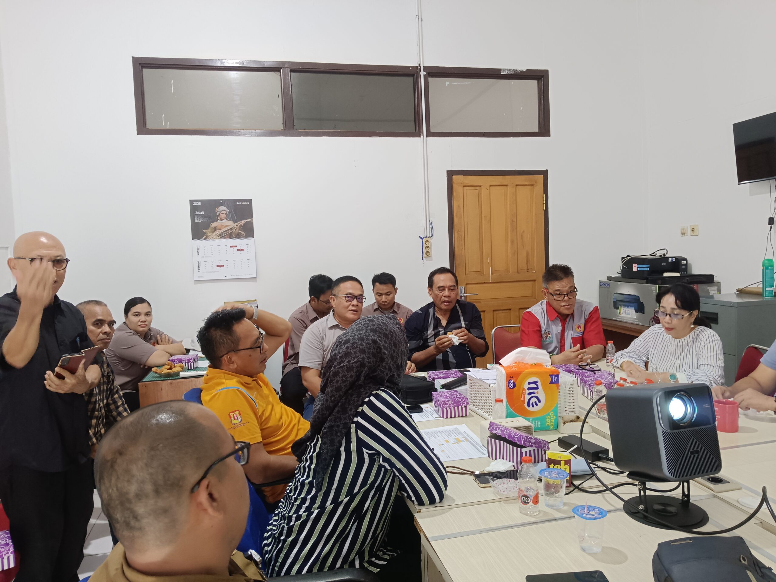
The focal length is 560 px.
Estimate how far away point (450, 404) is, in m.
2.232
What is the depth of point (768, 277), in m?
3.448
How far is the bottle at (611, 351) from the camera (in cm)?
283.2
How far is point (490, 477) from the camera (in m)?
1.491
